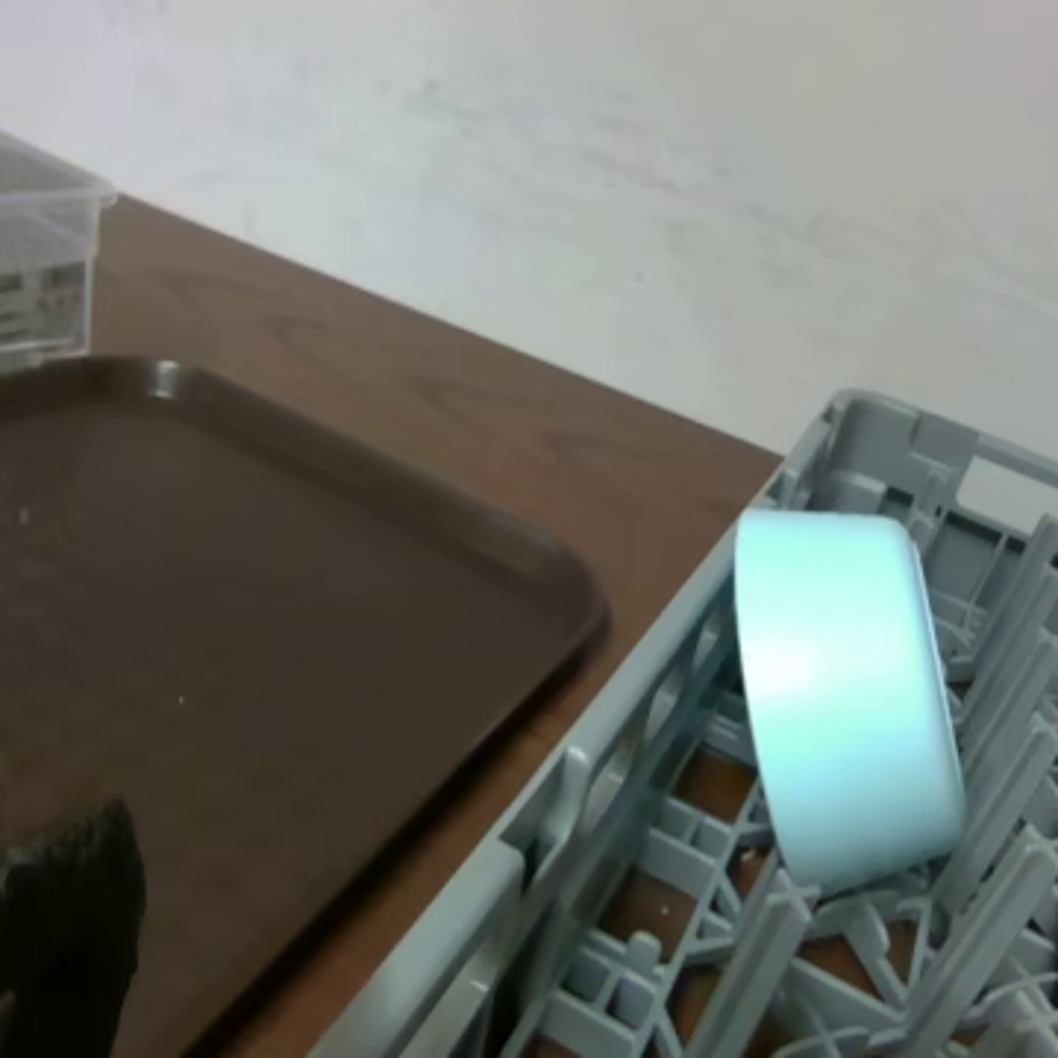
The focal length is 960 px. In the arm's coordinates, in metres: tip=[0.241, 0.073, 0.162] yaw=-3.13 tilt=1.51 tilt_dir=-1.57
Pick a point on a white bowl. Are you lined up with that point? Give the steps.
White bowl: pixel (841, 692)
Where the gripper would land if it went straight down: below the image
Error right in the image ~ 0.065 m
Error up in the image ~ 0.127 m
Image right, in the arm's axes = (cos(yaw), sin(yaw)) = (cos(-3.13), sin(-3.13)) = (-1.000, -0.012)
Image up, in the arm's axes = (-sin(yaw), cos(yaw)) = (0.012, -1.000)
Move = error right * image right + error up * image up = 0.065 * (-1.000, -0.012) + 0.127 * (0.012, -1.000) = (-0.063, -0.128) m
New position = tip + move = (0.241, 0.073) + (-0.063, -0.128) = (0.178, -0.055) m
Length of the move = sqrt((-0.063)**2 + (-0.128)**2) = 0.143 m
Lined up (within 0.02 m)? 0.143 >= 0.02, so no
